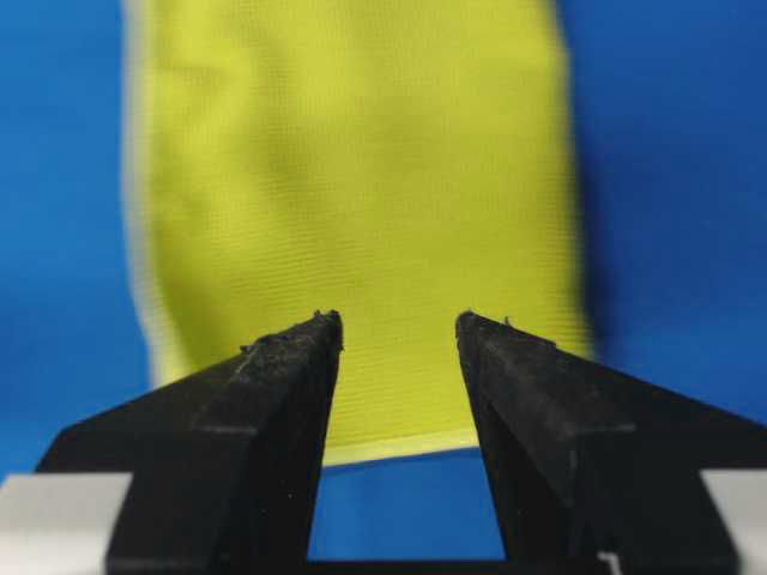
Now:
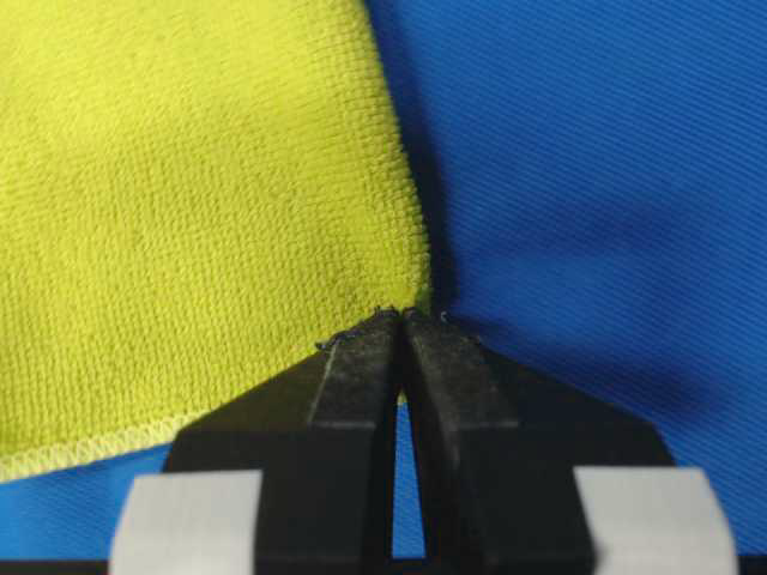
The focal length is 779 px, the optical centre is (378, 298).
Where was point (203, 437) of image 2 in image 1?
on the gripper
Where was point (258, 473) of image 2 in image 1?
on the gripper
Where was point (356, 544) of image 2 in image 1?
on the gripper
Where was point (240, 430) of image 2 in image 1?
on the gripper
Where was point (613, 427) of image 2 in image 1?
on the gripper
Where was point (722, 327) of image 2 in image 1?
out of view
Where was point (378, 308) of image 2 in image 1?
moved
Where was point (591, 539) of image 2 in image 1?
on the gripper
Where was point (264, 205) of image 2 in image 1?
moved
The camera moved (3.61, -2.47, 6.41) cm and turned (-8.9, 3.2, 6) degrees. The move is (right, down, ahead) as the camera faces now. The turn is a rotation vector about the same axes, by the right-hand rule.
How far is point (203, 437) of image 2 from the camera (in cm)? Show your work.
Same point in image 1: it moves with the camera, so can't triangulate
Depth ≈ 8.3 cm
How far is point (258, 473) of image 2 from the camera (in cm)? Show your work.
Same point in image 1: it moves with the camera, so can't triangulate
Depth ≈ 7.8 cm
